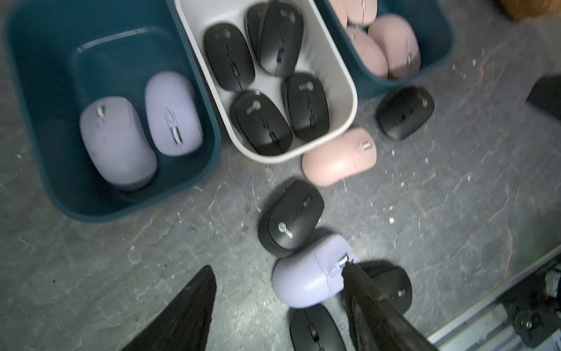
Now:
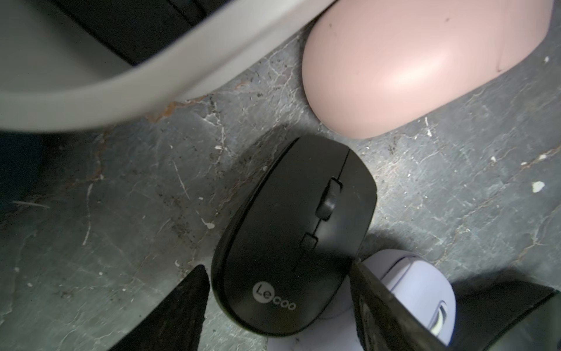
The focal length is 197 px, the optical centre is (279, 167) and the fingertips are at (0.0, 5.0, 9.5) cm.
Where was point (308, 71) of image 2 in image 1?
[303, 162]
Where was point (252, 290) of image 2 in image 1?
[278, 226]
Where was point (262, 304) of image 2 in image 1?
[281, 232]
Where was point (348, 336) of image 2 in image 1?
[309, 256]
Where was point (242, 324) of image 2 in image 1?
[272, 241]
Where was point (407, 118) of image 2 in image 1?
[334, 180]
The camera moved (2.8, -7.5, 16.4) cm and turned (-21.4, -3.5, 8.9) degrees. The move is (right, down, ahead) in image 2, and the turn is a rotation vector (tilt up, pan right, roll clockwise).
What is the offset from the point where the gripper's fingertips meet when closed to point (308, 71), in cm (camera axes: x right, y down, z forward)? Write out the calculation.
In image 1: (303, 162)
Lens distortion: small
With the camera's turn undone = (303, 162) rotated by (21.4, 3.5, -8.9) degrees = (311, 79)
Shift in y = 79 - 71 = 8 px, too small to triangulate
Depth by eye ≈ 8.7 cm
Right of the camera ≈ 1.2 cm
Down from the camera ≈ -4.0 cm
From the fingertips = (right, down, depth) - fingertips = (1.2, -4.0, 8.7) - (0.0, 5.0, 9.5) = (1.2, -9.0, -0.8) cm
Between the fingers? no
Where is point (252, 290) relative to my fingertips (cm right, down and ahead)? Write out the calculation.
In image 1: (278, 226)
Lens distortion: small
With the camera's turn undone = (278, 226) rotated by (21.4, 3.5, -8.9) degrees = (293, 150)
Shift in y = 150 - 290 = -140 px
Pixels from centre = 150 - 167 = -17 px
Depth = (focal length * move down - pixels from centre * move ahead) / shift = (197 * (-7.5) - (-17) * 16.4) / (-140) = (-1477.5 - (-278.8)) / (-140) = -1198.7 / (-140) = 8.6 cm
Right of the camera ≈ -1.2 cm
Down from the camera ≈ 5.0 cm
From the fingertips = (right, down, depth) - fingertips = (-1.2, 5.0, 8.6) - (0.0, 5.0, 9.5) = (-1.2, 0.0, -0.9) cm
Between the fingers? yes
